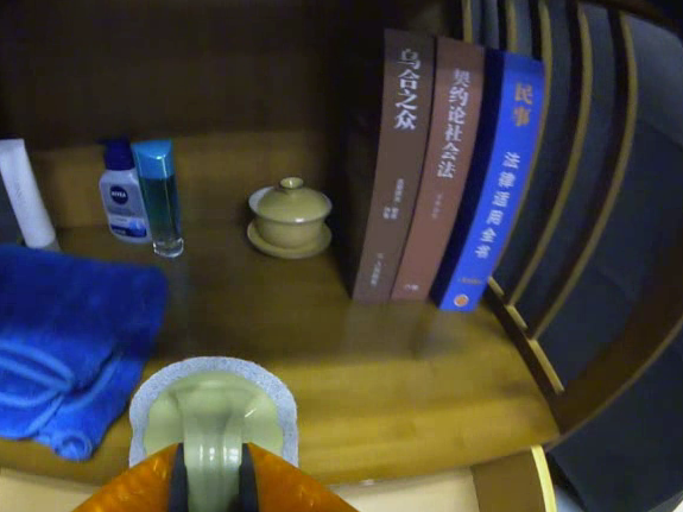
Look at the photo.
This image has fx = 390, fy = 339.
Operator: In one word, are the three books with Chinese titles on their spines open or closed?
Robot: Closed
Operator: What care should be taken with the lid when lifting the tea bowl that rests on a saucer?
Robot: Keep it level and steady.
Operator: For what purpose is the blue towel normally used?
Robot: It is normally used for drying the body, the hands or wet surfaces.
Operator: From where the camera stands, is the folded blue towel near 40,348 or the white tube near 25,193 closer? Use a full sentence.
Robot: Of the folded blue towel near 40,348 and the white tube near 25,193, the lower depth value goes to the folded blue towel.
